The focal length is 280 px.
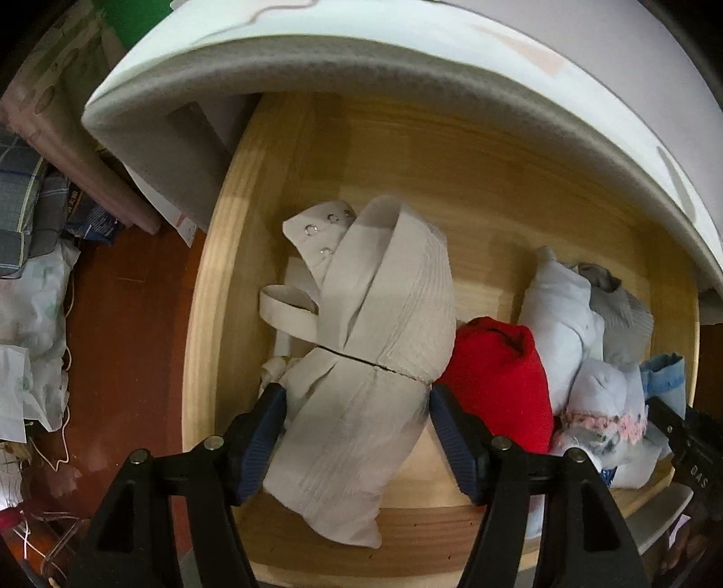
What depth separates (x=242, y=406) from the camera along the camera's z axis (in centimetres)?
12.1

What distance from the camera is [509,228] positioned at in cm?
18.3

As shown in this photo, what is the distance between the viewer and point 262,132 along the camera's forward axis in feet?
0.34

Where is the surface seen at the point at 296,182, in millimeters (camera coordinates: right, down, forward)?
(-39, -82, 163)

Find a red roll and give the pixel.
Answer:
(502, 385)

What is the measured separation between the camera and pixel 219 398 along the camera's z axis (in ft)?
0.32

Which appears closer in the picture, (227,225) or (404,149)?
(227,225)

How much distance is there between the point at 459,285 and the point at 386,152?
0.11 m

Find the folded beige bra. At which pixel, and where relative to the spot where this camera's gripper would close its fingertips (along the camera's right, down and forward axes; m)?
(361, 362), offset (0.002, -0.014, -0.022)

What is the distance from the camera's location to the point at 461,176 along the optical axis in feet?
0.61

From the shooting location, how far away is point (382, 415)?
0.343 feet

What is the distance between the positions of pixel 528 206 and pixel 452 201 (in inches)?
2.90

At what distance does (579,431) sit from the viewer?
110mm

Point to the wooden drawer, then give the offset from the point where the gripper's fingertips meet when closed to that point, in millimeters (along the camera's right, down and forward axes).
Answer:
[212,289], offset (-55, -42, -36)

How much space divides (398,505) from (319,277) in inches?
6.34

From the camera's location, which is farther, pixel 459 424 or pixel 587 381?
pixel 587 381

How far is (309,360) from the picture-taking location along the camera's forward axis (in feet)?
0.38

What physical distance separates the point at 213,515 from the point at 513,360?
0.415ft

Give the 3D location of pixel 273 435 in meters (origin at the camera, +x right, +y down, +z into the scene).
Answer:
(-0.031, 0.047, 0.093)

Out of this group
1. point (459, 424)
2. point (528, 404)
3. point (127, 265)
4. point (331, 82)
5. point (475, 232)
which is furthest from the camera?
point (127, 265)
